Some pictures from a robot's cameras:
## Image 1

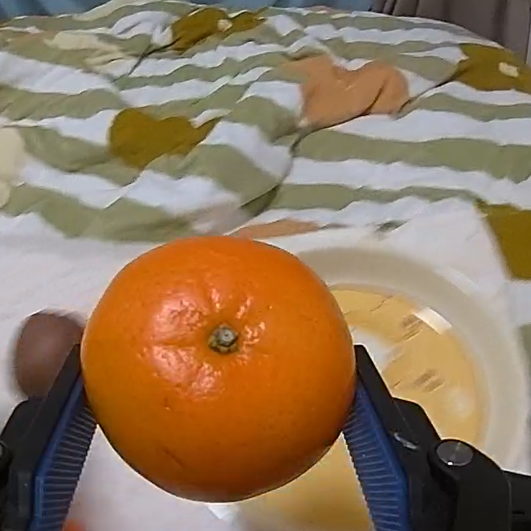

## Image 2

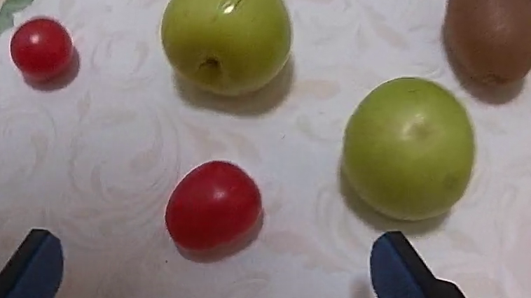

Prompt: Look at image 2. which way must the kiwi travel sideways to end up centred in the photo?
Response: Left

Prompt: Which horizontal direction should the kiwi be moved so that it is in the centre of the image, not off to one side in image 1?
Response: Right

